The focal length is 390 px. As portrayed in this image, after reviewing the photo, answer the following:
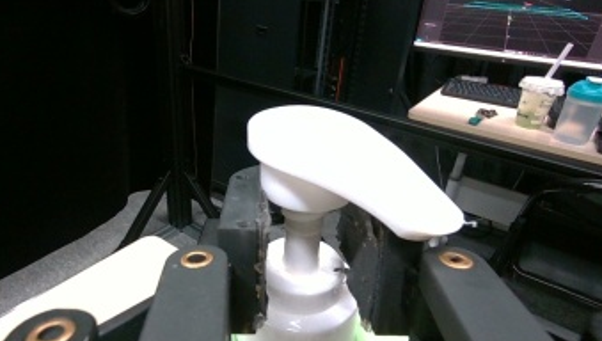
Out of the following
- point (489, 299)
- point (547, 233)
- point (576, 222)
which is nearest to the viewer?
point (489, 299)

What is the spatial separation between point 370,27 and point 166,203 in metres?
1.256

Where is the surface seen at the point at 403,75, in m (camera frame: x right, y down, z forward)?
(0.383, -0.357, 1.486)

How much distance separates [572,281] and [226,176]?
1347 millimetres

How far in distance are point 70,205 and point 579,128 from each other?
1629 millimetres

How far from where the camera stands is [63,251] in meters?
1.476

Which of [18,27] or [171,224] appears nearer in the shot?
[18,27]

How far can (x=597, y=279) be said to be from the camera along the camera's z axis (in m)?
1.037

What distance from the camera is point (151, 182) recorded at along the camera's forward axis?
176.0cm

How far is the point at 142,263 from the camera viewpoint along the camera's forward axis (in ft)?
2.080

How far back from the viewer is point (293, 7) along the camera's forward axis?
1.392 metres

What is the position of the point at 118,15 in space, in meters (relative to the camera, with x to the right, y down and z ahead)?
(-0.644, -0.547, 1.311)

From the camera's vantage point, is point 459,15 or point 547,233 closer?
point 547,233

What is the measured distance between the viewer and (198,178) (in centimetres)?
177.1

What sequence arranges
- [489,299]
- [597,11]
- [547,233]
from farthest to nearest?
[597,11] > [547,233] > [489,299]

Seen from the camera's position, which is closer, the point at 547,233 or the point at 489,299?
the point at 489,299

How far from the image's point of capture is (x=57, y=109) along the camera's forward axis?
1232 mm

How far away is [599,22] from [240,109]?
1242 mm

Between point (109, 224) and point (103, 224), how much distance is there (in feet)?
0.101

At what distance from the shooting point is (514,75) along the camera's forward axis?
1436mm

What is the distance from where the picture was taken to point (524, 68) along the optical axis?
1.392 m

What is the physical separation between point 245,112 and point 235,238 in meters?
1.613

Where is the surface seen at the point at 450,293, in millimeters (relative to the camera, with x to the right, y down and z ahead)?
(24, 20, 64)
